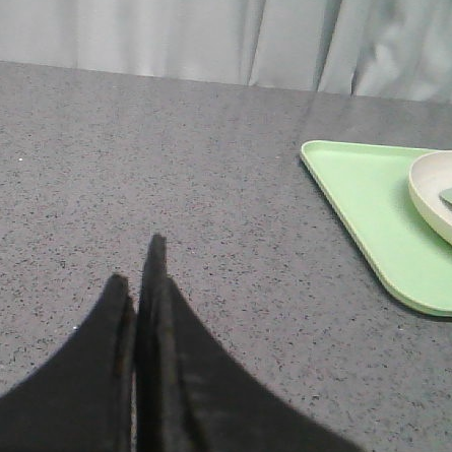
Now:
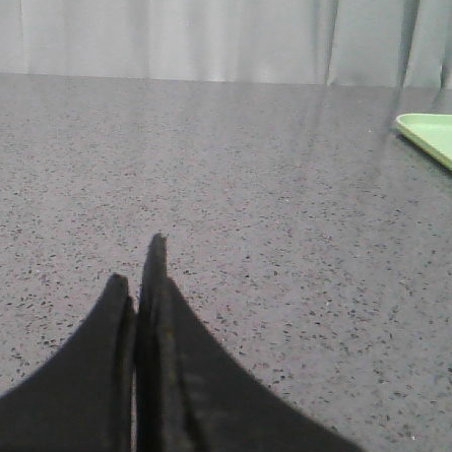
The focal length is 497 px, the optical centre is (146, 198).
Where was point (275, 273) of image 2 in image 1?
hidden
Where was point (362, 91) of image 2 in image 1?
[279, 97]
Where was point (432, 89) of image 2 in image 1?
[342, 96]
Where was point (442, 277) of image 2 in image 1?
[307, 347]
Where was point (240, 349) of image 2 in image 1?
hidden
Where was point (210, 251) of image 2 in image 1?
hidden
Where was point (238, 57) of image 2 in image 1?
[166, 53]
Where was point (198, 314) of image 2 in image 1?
hidden
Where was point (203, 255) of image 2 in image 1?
hidden
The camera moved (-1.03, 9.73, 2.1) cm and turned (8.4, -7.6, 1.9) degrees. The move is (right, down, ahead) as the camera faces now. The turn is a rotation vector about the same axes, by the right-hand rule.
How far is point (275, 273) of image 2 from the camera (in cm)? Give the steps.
Same point in image 1: hidden, so can't triangulate
Depth by eye ~ 27.6 cm
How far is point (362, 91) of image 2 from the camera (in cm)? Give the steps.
Same point in image 1: (279, 97)
Lens distortion: small
Corrected for the turn = (279, 97) rotated by (-8.4, 7.6, -1.9) degrees = (347, 163)
Parallax in y = 163 - 91 = 72 px
Pixels from centre = 163 - 198 = -35 px
Depth = (focal length * move down - pixels from centre * move ahead) / parallax = (497 * 9.73 - (-35) * 2.1) / 72 = (4835.81 - (-73.5)) / 72 = 4909.31 / 72 = 68.2 cm
